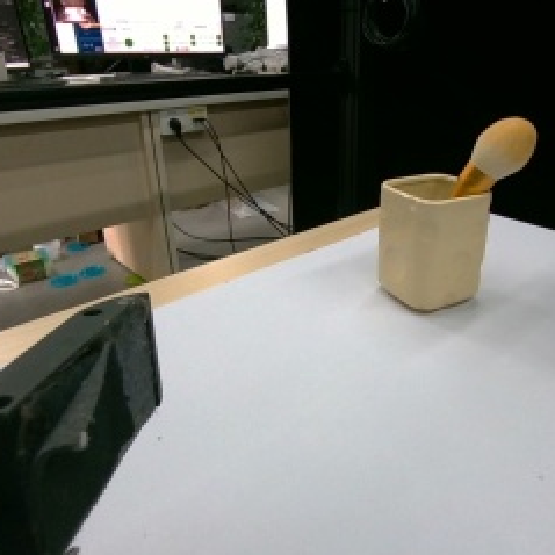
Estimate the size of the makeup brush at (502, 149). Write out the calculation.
Real size ≈ 7.4 cm
Endpoints: (458, 178), (534, 128)
Apparent size = √((534 − 458)² + (178 − 128)²) = 91 px
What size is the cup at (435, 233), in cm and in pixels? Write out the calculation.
Real size ≈ 13.6 cm
Endpoints: (435, 175), (435, 310)
Apparent size = 310 − 175 = 135 px
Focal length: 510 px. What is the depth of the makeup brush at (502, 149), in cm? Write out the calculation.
Depth = focal length × real size / apparent size = 510 × 7.4 / 91 = 41.5 cm
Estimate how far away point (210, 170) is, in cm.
179.0
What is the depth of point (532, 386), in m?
0.381
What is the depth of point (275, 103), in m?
1.876
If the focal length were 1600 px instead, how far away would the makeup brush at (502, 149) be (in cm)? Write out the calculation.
Depth = focal length × real size / apparent size = 1600 × 7.4 / 91 = 130.1 cm
